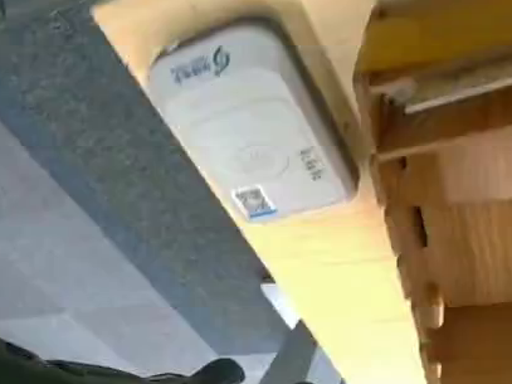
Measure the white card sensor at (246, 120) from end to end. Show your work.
True size ≈ 12.2 cm
Edge pixels: (204, 30), (291, 214)
Size in the image = √((291 - 204)² + (214 - 30)²) = 204 px
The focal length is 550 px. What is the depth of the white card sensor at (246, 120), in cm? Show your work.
Distance from the camera = focal length × true size / size in the image = 550 × 12.2 / 204 = 32.9 cm
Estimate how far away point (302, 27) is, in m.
0.288
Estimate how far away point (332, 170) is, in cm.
32.2
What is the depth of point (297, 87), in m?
0.287
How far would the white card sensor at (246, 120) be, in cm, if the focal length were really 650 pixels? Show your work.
Distance from the camera = focal length × true size / size in the image = 650 × 12.2 / 204 = 38.9 cm
